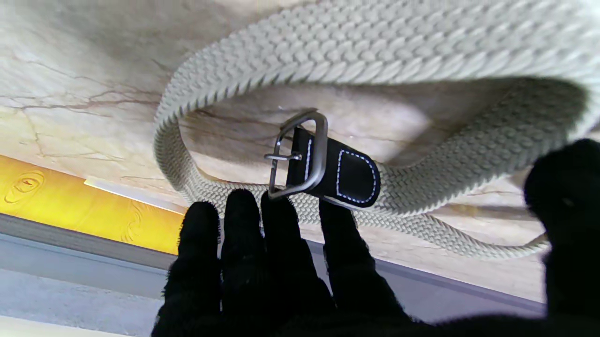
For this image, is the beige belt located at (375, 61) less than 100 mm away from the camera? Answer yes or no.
Yes.
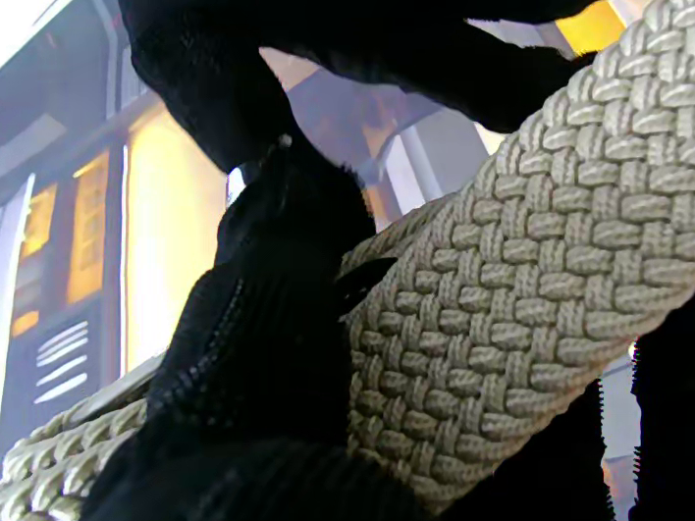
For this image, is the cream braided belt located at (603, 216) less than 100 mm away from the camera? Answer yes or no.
Yes.
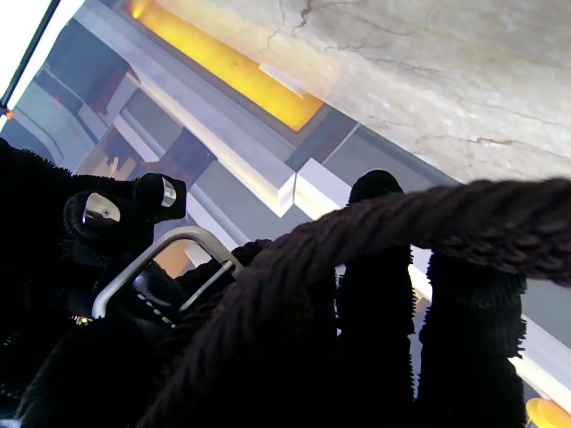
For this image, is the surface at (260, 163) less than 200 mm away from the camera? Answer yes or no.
No.
